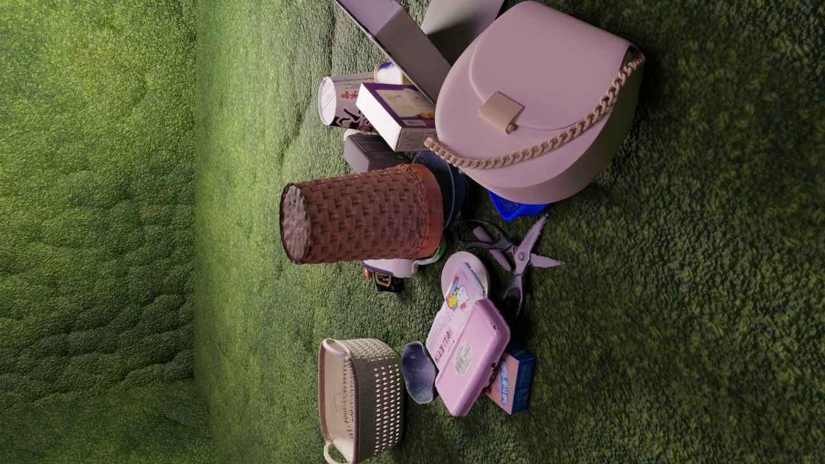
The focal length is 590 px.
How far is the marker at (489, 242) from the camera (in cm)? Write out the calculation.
Edges: (457, 236), (511, 264)
Physical size across the line of sight ≈ 9.2 cm
Apparent size = √((511 - 457)² + (264 - 236)²) = 61 px
Depth = focal length × physical size / apparent size = 590 × 9.2 / 61 = 89.0 cm
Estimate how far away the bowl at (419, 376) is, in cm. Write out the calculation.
Edges: (412, 342), (427, 404)
Physical size across the line of sight ≈ 11.0 cm
Apparent size = √((427 - 412)² + (404 - 342)²) = 64 px
Depth = focal length × physical size / apparent size = 590 × 11.0 / 64 = 101.4 cm
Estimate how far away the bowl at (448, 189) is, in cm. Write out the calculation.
Edges: (420, 151), (453, 222)
Physical size across the line of sight ≈ 12.3 cm
Apparent size = √((453 - 420)² + (222 - 151)²) = 78 px
Depth = focal length × physical size / apparent size = 590 × 12.3 / 78 = 93.0 cm
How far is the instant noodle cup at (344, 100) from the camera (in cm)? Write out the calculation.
Edges: (346, 74), (346, 128)
Physical size across the line of sight ≈ 10.0 cm
Apparent size = 128 - 74 = 54 px
Depth = focal length × physical size / apparent size = 590 × 10.0 / 54 = 109.3 cm
